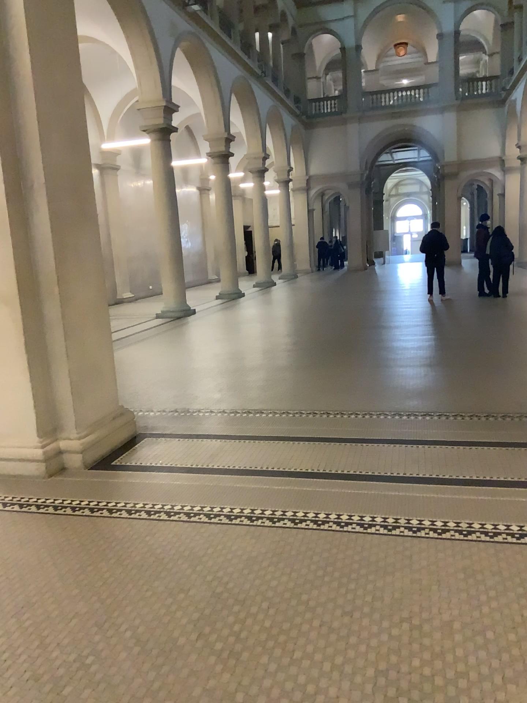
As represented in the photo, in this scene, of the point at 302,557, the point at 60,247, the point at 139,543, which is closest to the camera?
the point at 302,557

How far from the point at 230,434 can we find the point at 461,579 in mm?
2476

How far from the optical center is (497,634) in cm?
222

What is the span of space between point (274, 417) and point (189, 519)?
69.6 inches

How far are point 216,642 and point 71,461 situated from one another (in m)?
2.34

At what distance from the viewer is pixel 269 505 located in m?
3.45

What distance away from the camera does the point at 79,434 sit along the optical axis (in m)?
4.36

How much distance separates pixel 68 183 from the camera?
13.7 ft

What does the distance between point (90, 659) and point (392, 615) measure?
1.20 m

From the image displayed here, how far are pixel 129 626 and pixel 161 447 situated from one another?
2.20 meters

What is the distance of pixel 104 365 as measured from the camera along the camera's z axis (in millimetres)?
4766

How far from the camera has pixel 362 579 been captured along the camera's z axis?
2.63m

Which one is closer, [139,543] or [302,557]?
[302,557]

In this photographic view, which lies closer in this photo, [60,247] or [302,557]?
[302,557]

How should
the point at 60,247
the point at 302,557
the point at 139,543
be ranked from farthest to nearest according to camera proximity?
the point at 60,247 > the point at 139,543 > the point at 302,557

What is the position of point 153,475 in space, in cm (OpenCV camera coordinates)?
(-76, 91, 405)

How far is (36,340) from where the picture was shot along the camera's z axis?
4125 millimetres

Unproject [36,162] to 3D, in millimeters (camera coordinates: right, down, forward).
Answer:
(-1554, -1246, 3992)

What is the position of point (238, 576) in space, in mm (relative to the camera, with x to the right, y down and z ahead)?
(-110, 1086, 2715)

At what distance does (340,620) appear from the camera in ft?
7.73

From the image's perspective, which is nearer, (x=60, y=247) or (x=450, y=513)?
(x=450, y=513)

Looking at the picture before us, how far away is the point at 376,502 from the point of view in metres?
3.38

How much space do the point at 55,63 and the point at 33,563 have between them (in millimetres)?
3246
